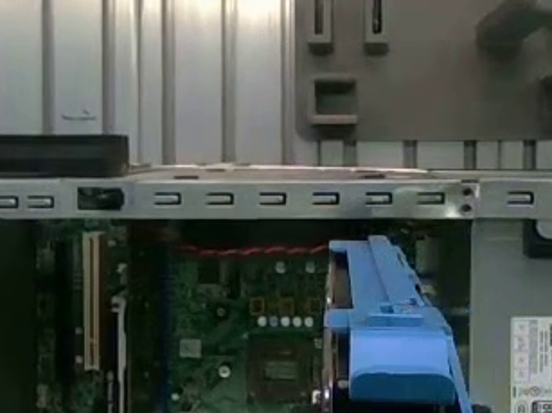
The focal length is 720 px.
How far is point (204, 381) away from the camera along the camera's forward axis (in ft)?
1.545

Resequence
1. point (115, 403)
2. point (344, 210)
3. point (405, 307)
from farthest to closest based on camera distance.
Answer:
1. point (115, 403)
2. point (344, 210)
3. point (405, 307)

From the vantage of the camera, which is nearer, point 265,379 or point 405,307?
point 405,307

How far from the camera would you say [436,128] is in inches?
17.93

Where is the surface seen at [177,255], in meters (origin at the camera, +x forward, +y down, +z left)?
(0.467, 0.031, 0.062)

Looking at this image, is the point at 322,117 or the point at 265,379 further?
the point at 265,379

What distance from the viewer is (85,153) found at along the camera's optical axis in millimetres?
329

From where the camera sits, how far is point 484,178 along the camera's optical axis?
0.299 m

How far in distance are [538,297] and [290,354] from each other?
0.642 feet

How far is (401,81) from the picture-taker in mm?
455

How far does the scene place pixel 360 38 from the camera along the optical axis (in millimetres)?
454

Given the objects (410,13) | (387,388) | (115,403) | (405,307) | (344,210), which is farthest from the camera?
(410,13)

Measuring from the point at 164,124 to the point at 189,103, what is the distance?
0.073 feet

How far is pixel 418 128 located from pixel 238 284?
0.153 metres

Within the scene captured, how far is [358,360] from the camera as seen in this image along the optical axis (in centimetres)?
12.7

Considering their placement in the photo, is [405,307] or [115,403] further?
[115,403]

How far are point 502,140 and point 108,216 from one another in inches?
10.55

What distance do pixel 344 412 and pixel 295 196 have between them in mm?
176

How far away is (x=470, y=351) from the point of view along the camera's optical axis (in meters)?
0.314

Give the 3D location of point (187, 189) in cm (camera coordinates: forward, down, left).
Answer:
(30.2, -0.7, 3.6)

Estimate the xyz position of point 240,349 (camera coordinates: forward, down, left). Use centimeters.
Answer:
(46.7, 9.1, 2.2)

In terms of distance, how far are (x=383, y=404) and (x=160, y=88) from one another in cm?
38.0

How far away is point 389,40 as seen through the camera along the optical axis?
45.3 centimetres
